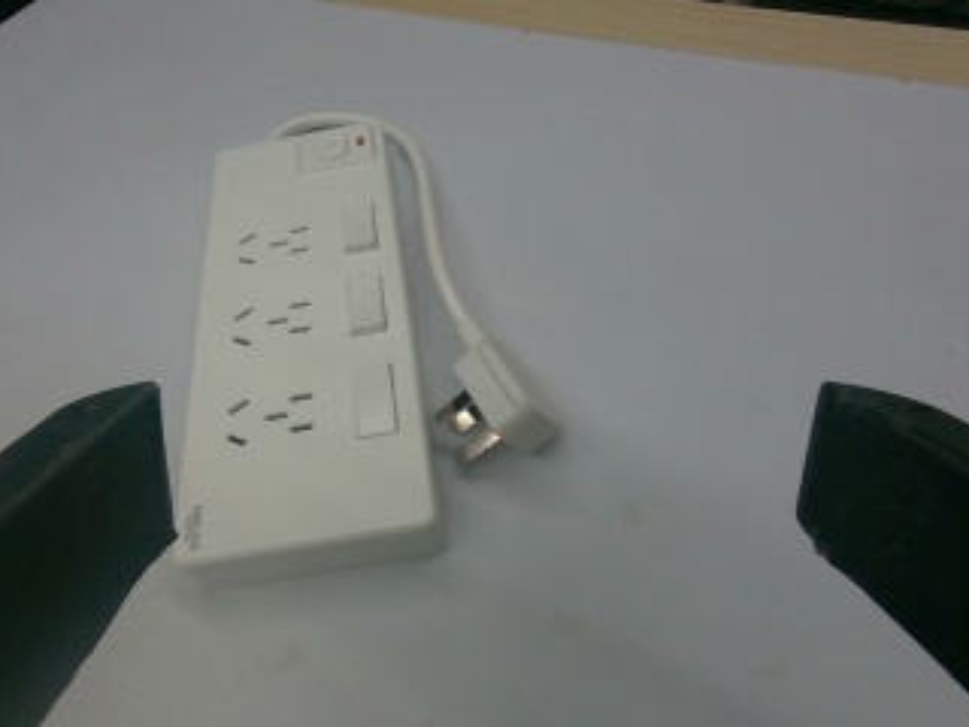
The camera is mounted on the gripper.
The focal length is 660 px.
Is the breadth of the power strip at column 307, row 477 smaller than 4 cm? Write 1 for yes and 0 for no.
0
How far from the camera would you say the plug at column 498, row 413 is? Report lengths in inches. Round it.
8 in
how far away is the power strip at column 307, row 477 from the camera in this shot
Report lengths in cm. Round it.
22 cm
